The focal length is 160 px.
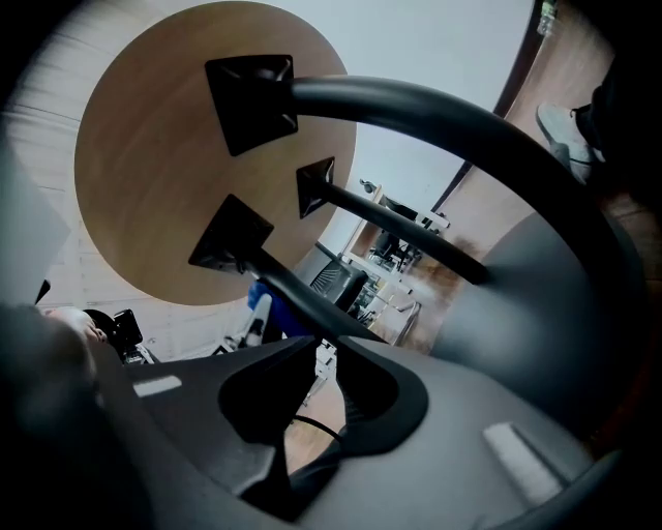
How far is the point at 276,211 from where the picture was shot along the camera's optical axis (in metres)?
0.514

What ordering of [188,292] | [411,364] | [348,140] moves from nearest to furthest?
[411,364] → [188,292] → [348,140]

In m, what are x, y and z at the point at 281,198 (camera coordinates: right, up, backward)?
(-0.148, 0.207, -0.497)

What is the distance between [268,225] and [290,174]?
183 millimetres

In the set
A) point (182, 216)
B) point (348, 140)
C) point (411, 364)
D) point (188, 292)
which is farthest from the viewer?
point (348, 140)

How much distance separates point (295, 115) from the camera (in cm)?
33.6

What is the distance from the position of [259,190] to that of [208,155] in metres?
0.172

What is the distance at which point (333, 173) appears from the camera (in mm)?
637

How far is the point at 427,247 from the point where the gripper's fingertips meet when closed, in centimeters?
47.9

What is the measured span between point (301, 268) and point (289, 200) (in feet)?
1.911

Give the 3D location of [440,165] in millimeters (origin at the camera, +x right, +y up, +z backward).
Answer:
(1259, 1051, -1367)

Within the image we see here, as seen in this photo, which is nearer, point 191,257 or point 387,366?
point 387,366

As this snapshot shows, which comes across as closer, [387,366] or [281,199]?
[387,366]

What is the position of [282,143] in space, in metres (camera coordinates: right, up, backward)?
(-0.120, 0.323, -0.371)

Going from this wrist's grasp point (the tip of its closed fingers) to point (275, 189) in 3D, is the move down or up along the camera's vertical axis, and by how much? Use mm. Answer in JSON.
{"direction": "up", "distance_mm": 271}

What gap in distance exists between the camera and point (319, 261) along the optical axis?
107.9 centimetres

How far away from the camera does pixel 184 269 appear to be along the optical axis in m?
0.354

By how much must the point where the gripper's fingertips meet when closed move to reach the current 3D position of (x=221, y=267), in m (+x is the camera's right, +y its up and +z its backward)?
(-0.333, 0.029, -0.353)

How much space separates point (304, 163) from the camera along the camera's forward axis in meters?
0.478

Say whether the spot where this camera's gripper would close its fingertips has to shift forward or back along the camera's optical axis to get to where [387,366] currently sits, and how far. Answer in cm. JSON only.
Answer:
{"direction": "back", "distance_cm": 4.5}

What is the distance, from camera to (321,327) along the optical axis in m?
0.289

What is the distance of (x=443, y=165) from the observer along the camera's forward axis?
1336 mm

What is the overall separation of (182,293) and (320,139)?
0.668m

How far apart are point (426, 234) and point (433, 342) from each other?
16.23 inches

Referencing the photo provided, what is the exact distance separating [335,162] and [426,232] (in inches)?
17.96

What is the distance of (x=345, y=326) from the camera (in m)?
0.284

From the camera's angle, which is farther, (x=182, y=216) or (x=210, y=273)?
(x=210, y=273)
